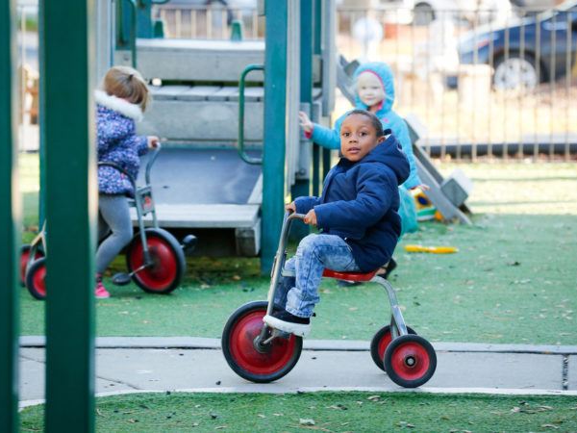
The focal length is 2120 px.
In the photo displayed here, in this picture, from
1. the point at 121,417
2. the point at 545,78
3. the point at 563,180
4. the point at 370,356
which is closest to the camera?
the point at 121,417

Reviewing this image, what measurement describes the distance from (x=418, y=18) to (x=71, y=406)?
39.5 metres

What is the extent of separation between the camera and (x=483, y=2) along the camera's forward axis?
184 feet

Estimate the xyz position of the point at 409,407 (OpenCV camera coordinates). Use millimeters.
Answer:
(540, 854, 9471)

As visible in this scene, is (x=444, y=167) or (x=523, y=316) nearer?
(x=523, y=316)

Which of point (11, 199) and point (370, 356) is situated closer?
point (11, 199)

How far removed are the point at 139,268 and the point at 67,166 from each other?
27.9 ft

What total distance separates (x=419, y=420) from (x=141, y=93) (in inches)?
238

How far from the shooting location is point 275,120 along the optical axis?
50.5 feet

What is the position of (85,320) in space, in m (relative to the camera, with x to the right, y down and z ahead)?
(-0.60, 0.31, 6.23)

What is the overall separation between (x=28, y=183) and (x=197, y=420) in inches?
738

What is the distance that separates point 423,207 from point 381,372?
501 inches

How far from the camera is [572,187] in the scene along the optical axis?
27.1m

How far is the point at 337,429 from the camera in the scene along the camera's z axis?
347 inches

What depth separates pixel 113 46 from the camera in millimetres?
18782

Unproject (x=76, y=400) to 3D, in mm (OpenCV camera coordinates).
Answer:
(-626, 543, 6254)

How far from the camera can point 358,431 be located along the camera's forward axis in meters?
8.74

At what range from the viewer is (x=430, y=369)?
9953mm

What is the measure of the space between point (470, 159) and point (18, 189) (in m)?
27.1

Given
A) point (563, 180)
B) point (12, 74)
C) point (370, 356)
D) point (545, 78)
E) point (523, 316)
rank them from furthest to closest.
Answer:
point (545, 78) > point (563, 180) > point (523, 316) > point (370, 356) > point (12, 74)

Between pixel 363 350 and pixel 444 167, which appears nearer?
pixel 363 350

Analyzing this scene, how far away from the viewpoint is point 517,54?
44602mm

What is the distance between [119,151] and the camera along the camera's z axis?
14459mm
